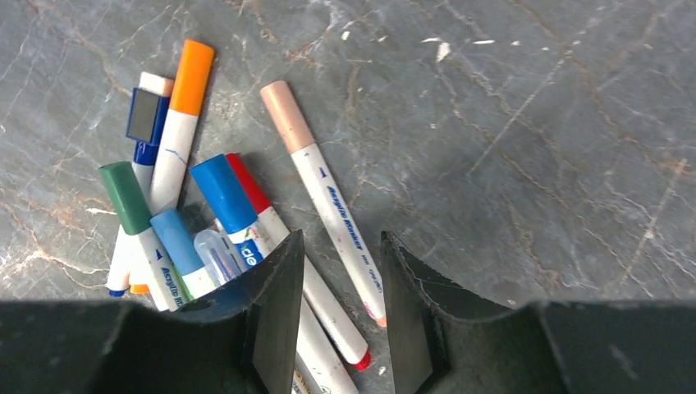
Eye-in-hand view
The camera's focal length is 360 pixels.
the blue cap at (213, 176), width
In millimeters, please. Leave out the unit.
14
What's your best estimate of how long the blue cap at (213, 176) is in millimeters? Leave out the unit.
31
